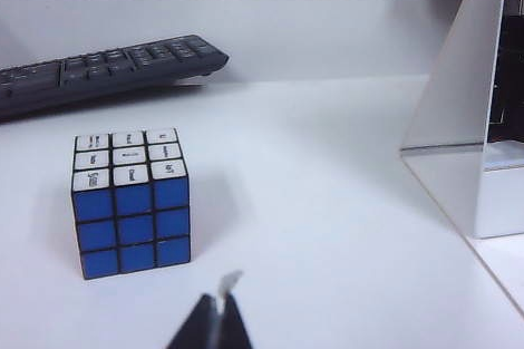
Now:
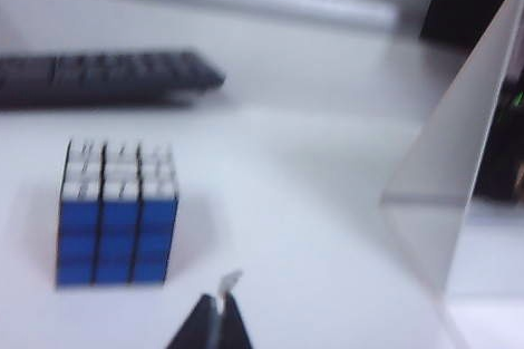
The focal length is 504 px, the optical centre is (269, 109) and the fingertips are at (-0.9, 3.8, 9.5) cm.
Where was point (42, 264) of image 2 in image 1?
[69, 257]
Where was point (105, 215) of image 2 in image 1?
[119, 205]
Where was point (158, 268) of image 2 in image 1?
[182, 248]
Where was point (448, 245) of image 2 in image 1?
[472, 188]
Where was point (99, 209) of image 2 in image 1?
[111, 198]
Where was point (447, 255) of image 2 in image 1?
[471, 196]
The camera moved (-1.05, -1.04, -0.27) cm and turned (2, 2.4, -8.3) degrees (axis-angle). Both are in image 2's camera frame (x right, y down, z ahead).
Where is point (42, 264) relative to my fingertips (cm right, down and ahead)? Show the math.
In image 1: (69, 257)
Lens distortion: small
With the camera's turn undone = (69, 257) rotated by (-2, -2.4, 8.3) degrees = (21, 246)
Parallax in x = 21 - 42 = -21 px
Pixels from centre = 21 - 269 = -248 px
Depth = (focal length · move right - pixels from centre · move ahead) / parallax = (504 · (-1.05) - (-248) · (-0.27)) / (-21) = (-529.2 - 66.96) / (-21) = -596.16 / (-21) = 28.4 cm
Right of the camera ≈ -12.6 cm
Down from the camera ≈ 8.7 cm
From the fingertips = (right, down, depth) - fingertips = (-12.6, 8.7, 28.4) - (-0.9, 3.8, 9.5) = (-11.7, 4.9, 18.9) cm
Between the fingers? no
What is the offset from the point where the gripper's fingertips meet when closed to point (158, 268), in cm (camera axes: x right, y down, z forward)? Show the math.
In image 1: (182, 248)
Lens distortion: small
With the camera's turn undone = (182, 248) rotated by (-2, -2.4, 8.3) degrees = (138, 253)
Parallax in x = 138 - 158 = -20 px
Pixels from centre = 138 - 269 = -131 px
Depth = (focal length · move right - pixels from centre · move ahead) / parallax = (504 · (-1.05) - (-131) · (-0.27)) / (-20) = (-529.2 - 35.37) / (-20) = -564.57 / (-20) = 28.2 cm
Right of the camera = (x - centre x) · depth / focal length = (158 - 269) · 28.2 / 504 = -6.2 cm
Down from the camera = (y - centre y) · depth / focal length = (268 - 109) · 28.2 / 504 = 8.9 cm
From the fingertips = (right, down, depth) - fingertips = (-6.2, 8.9, 28.2) - (-0.9, 3.8, 9.5) = (-5.3, 5.1, 18.7) cm
Between the fingers? no
